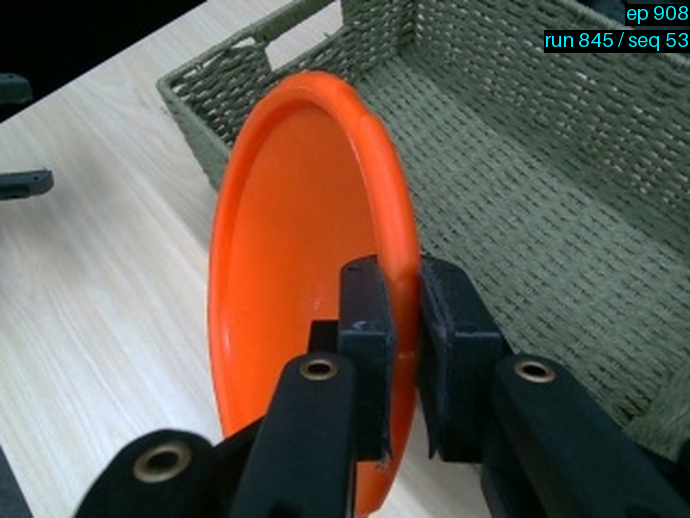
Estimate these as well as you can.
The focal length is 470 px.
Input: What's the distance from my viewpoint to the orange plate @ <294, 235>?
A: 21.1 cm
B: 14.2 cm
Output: A
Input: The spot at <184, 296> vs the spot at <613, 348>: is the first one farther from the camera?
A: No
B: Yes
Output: B
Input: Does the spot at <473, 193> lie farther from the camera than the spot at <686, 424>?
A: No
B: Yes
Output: B
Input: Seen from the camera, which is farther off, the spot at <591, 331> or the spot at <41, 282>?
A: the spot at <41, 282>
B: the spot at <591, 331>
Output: A
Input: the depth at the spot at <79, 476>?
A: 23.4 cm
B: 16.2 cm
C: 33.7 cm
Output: C
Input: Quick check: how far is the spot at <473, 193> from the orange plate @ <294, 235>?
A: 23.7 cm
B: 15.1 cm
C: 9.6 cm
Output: A
